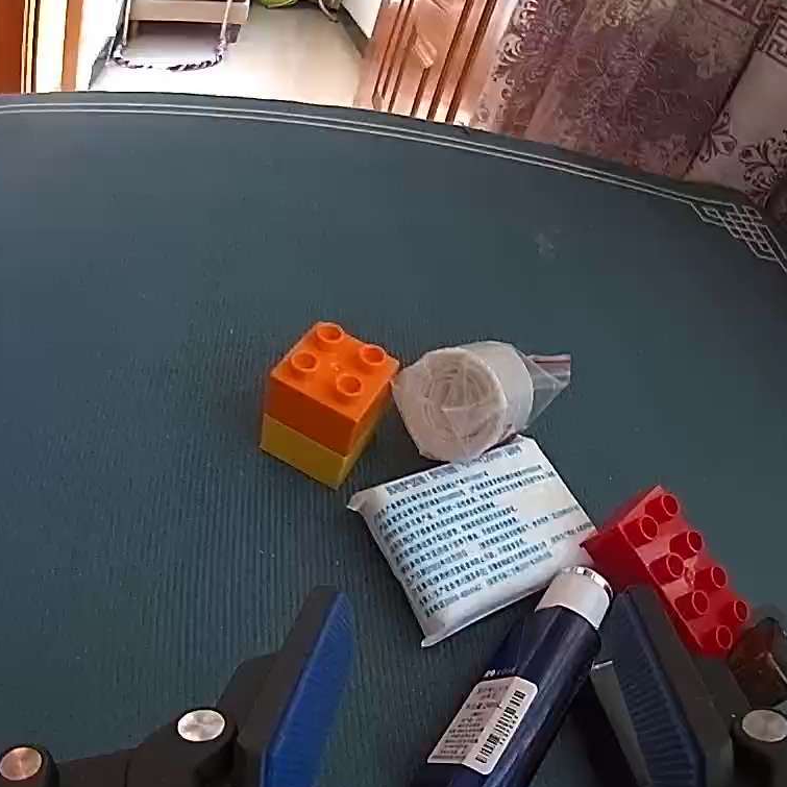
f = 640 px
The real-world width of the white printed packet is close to 49 millimetres.
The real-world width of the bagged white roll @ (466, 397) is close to 35 millimetres.
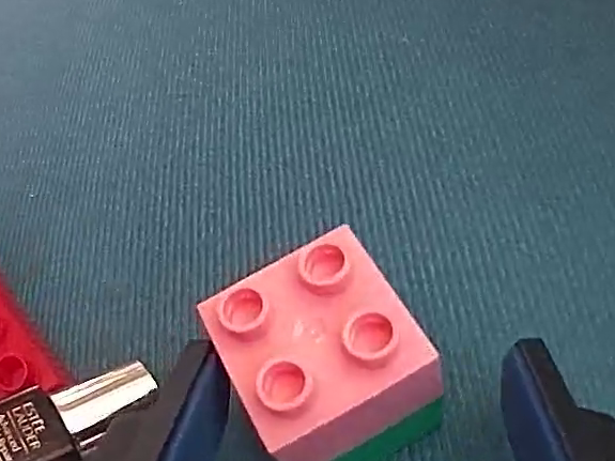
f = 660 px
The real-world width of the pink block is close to 32 millimetres.
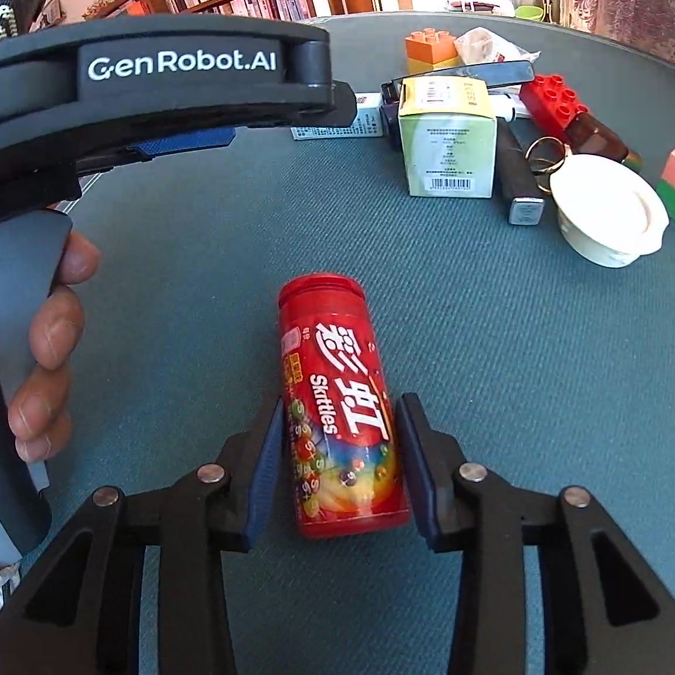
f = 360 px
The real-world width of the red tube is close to 33 millimetres.
